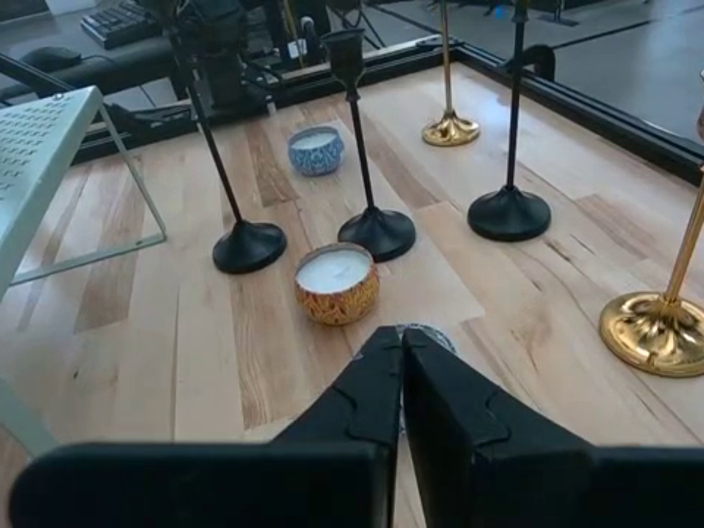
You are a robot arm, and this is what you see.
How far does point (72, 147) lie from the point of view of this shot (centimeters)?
30.8 centimeters.
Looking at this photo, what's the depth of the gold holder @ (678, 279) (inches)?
10.2 inches.
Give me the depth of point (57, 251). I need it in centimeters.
49.7 centimeters.
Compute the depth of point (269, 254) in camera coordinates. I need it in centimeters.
41.5 centimeters.
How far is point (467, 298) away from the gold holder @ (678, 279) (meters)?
0.127 meters.
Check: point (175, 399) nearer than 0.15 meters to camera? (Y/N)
N.
